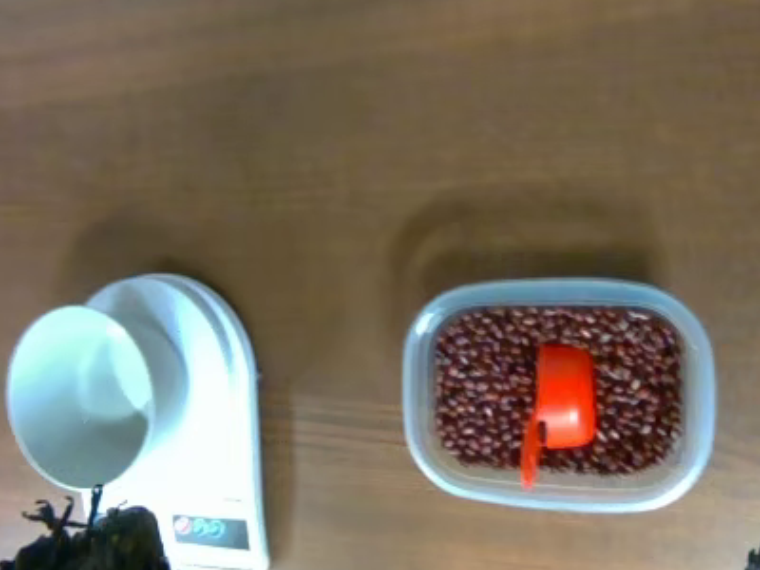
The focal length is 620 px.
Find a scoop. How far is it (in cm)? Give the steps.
Pixel: (561, 418)
Opposite edges: (533, 415), (593, 426)
Apparent size = √((593 − 533)² + (426 − 415)²) = 61 px
Actual size ≈ 3.2 cm
Depth = focal length × actual size / apparent size = 620 × 3.2 / 61 = 32.5 cm
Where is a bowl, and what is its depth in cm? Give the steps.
Pixel: (643, 491)
Opposite edges: (403, 396), (715, 396)
Apparent size = 715 − 403 = 312 px
Actual size ≈ 16.1 cm
Depth = focal length × actual size / apparent size = 620 × 16.1 / 312 = 32.0 cm
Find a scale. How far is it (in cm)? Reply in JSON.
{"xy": [194, 479], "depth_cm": 44.4}
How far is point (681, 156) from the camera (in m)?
0.371
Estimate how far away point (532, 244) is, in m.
0.395
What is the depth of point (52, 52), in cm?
50.6
